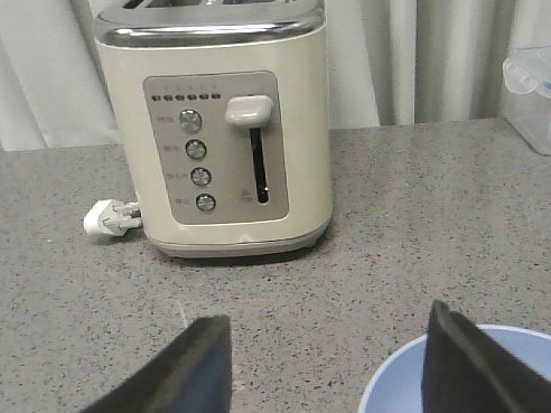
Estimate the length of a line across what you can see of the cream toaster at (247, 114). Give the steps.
Physical size ≈ 14.0 cm
Edge pixels: (117, 120), (327, 111)
Size in pixels = √((327 - 117)² + (120 - 111)²) = 210 px
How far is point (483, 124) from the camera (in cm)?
62.9
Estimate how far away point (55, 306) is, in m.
0.398
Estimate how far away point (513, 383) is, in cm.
8.5
